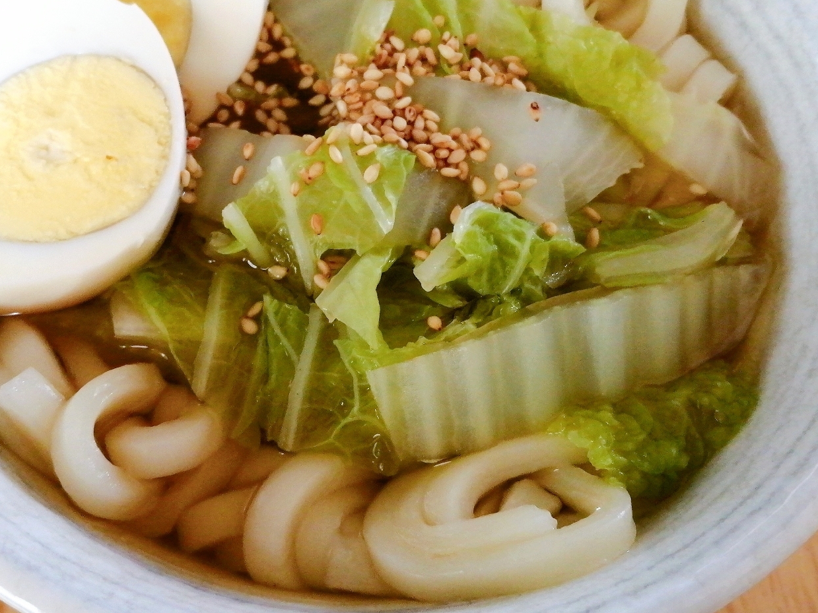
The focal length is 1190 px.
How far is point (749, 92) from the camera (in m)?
0.21
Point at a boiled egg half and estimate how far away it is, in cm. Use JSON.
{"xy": [37, 150], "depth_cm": 18.8}
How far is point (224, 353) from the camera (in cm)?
19.4
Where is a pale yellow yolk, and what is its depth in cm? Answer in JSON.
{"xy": [61, 150], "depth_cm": 18.9}
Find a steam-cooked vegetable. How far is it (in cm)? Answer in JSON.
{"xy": [560, 359], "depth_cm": 18.3}
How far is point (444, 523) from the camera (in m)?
0.18
